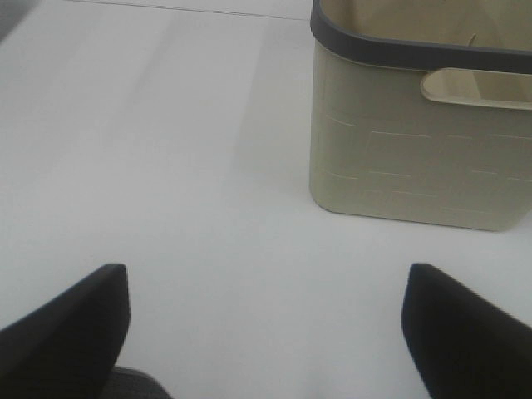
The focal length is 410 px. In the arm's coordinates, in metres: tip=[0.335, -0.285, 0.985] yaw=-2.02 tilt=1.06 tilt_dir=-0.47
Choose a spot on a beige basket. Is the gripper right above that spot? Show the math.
Beige basket: pixel (398, 157)
Going straight down, the gripper lands: below the image
Error right in the image ~ 0.122 m
Error up in the image ~ 0.187 m
Image right, in the arm's axes = (cos(yaw), sin(yaw)) = (cos(-2.02), sin(-2.02)) = (-0.434, -0.901)
Image up, in the arm's axes = (-sin(yaw), cos(yaw)) = (0.901, -0.434)
Move = error right * image right + error up * image up = 0.122 * (-0.434, -0.901) + 0.187 * (0.901, -0.434) = (0.116, -0.191) m
Target = tip + move = (0.335, -0.285) + (0.116, -0.191) = (0.451, -0.476) m
Length of the move = sqrt(0.116**2 + (-0.191)**2) = 0.223 m
Lined up (within 0.02 m)? 0.223 >= 0.02, so no
